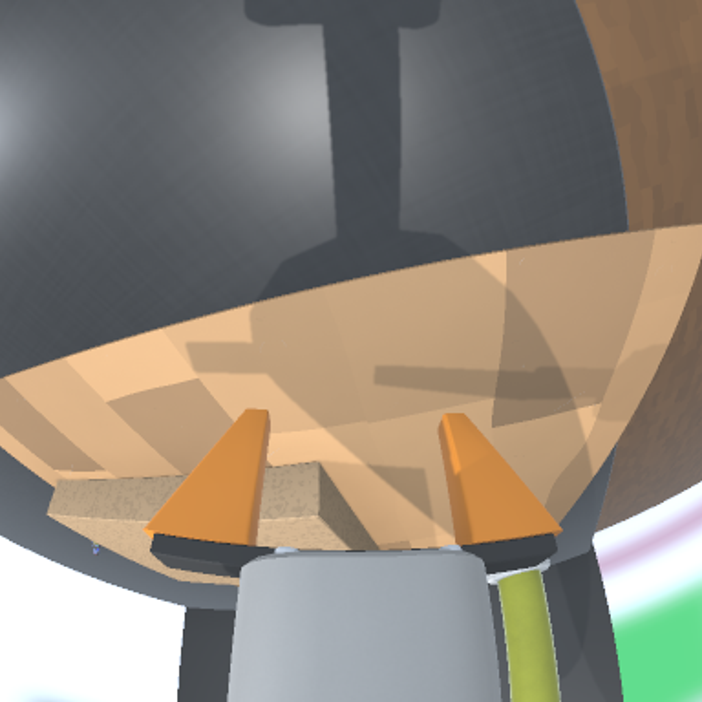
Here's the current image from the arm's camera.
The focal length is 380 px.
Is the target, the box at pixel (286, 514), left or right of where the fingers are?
left
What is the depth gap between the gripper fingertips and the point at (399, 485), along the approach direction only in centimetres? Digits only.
3
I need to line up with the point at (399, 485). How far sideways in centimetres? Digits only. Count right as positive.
3
